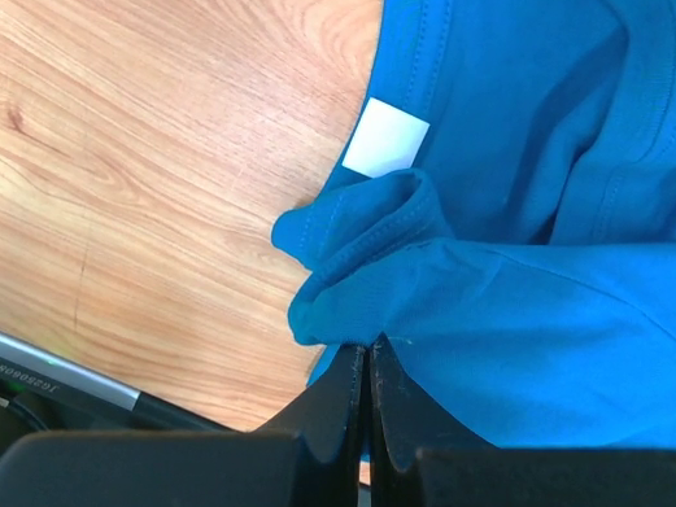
Guess how far the point at [321, 35] is from the lens.
A. 10.8cm
B. 17.8cm
Answer: B
Measure the point at [179, 52] to the point at [151, 119], straight line. Give it in cm.
Answer: 2.6cm.
is the point at [175, 236] nearer to camera compared to the point at [419, 472]
A. No
B. Yes
Answer: A
Depth estimate for the point at [151, 119], please.
A. 39.0cm
B. 79.7cm
C. 19.1cm
Answer: C
